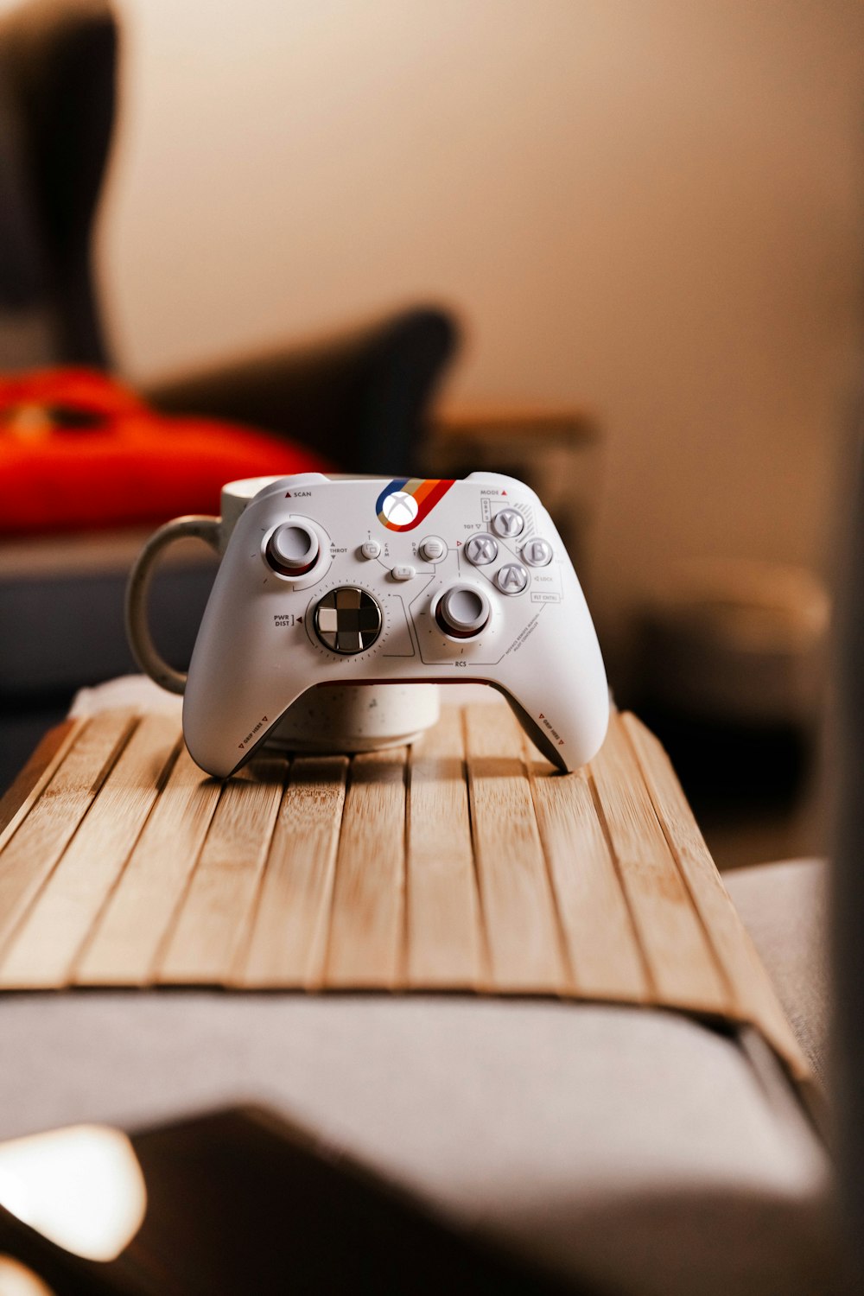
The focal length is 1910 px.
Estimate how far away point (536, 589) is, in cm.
68.0
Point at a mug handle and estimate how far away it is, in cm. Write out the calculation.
Pixel: (142, 595)
Edge pixels: (142, 670), (178, 517)
Size in pixels = sqrt((178 - 142)**2 + (670 - 517)**2) = 157 px
Actual size ~ 6.1 cm
Depth = focal length * actual size / size in pixels = 1910 * 6.1 / 157 = 74.2 cm
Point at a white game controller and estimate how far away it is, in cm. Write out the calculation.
Pixel: (393, 609)
Edge pixels: (206, 613), (583, 606)
Size in pixels = sqrt((583 - 206)**2 + (613 - 606)**2) = 377 px
Actual size ~ 13.3 cm
Depth = focal length * actual size / size in pixels = 1910 * 13.3 / 377 = 67.4 cm
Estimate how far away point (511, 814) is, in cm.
66.4
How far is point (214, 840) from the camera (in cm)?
64.2
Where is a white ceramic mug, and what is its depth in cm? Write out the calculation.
Pixel: (318, 705)
Edge pixels: (144, 547), (401, 744)
Size in pixels = sqrt((401 - 144)**2 + (744 - 547)**2) = 324 px
Actual size ~ 12.1 cm
Depth = focal length * actual size / size in pixels = 1910 * 12.1 / 324 = 71.3 cm
